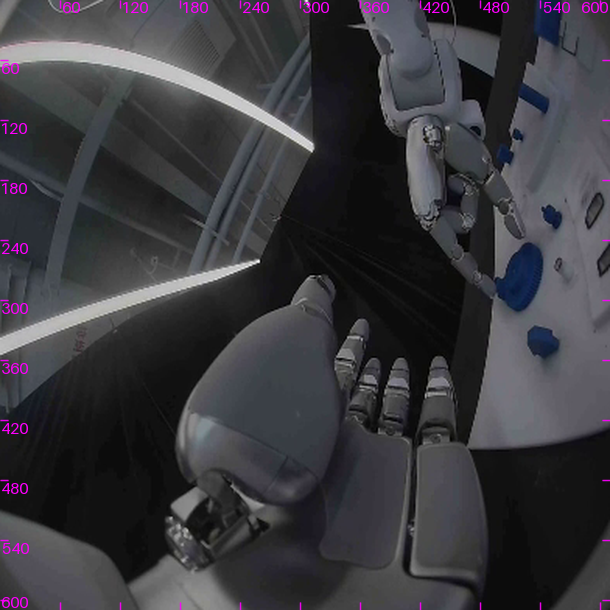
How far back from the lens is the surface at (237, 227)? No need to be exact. Around 2.8m.
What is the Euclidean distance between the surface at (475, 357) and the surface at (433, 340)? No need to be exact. It's about 0.8m.
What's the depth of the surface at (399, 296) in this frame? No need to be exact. Depth: 1.1m.
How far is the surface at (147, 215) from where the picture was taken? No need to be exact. The depth is 1.9m.
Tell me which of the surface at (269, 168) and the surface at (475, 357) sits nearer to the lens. the surface at (475, 357)
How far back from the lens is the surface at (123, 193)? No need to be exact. 1.6m from the camera.
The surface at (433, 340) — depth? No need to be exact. The surface at (433, 340) sits about 0.9m away.
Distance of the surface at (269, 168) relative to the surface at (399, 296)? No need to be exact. My estimate is 2.7m.
